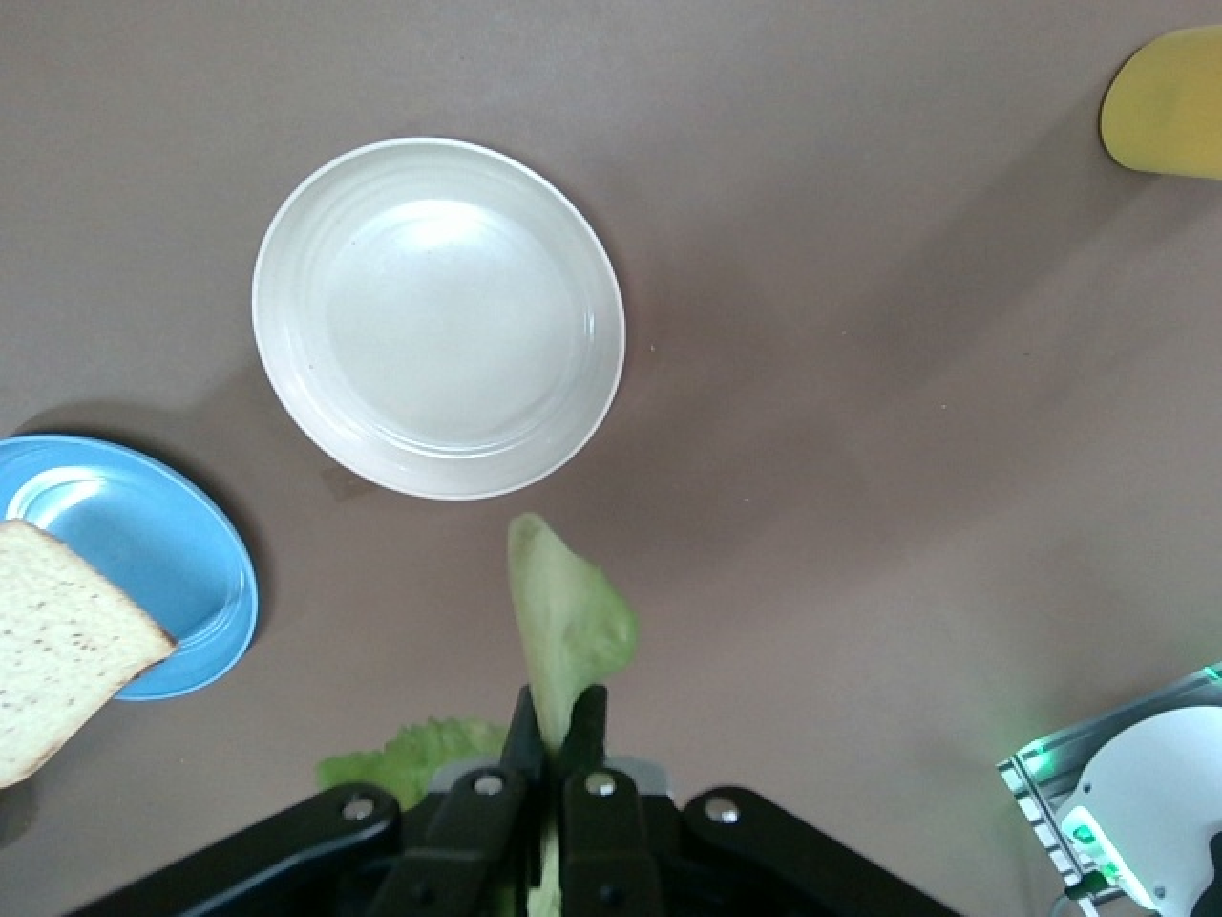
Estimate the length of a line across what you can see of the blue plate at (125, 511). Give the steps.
Physical size ≈ 18.2 cm
Edges: (65, 436), (217, 677)
Size in the image = √((217 - 65)² + (677 - 436)²) = 285 px
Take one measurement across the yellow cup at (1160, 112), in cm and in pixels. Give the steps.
Physical size ≈ 6.5 cm
Edges: (1160, 37), (1160, 172)
Size in the image = 172 - 37 = 135 px
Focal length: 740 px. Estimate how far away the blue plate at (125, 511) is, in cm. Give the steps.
Depth = focal length × physical size / size in the image = 740 × 18.2 / 285 = 47.3 cm
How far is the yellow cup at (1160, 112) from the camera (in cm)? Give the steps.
Depth = focal length × physical size / size in the image = 740 × 6.5 / 135 = 35.6 cm
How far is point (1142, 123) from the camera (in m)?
0.350
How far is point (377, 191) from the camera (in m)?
0.375
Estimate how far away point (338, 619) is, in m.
0.506
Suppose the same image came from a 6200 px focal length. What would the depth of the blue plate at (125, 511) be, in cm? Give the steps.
Depth = focal length × physical size / size in the image = 6200 × 18.2 / 285 = 395.9 cm
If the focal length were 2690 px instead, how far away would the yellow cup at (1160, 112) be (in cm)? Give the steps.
Depth = focal length × physical size / size in the image = 2690 × 6.5 / 135 = 129.5 cm
